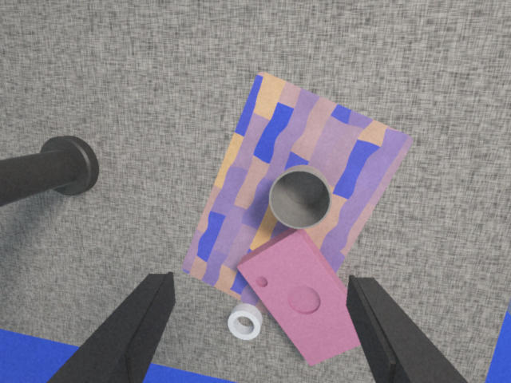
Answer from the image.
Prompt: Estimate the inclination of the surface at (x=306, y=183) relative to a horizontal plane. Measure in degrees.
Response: 0 degrees

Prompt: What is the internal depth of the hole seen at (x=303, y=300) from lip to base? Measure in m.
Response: 0.006 metres

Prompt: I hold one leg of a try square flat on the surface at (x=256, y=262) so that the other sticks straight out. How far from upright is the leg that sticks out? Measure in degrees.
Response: 0 degrees

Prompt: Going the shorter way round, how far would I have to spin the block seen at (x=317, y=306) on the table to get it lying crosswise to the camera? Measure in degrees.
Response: 53 degrees

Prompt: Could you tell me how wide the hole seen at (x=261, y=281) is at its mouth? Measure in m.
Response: 0.017 metres

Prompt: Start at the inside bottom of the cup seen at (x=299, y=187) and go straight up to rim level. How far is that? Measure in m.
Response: 0.065 metres

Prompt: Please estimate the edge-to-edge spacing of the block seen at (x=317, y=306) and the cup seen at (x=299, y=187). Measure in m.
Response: 0.021 metres

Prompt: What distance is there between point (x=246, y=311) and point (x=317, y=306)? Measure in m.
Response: 0.106 metres

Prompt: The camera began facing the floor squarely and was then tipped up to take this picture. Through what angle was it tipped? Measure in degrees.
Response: 19 degrees

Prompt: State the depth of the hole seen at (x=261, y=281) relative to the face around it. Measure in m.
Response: 0.008 metres

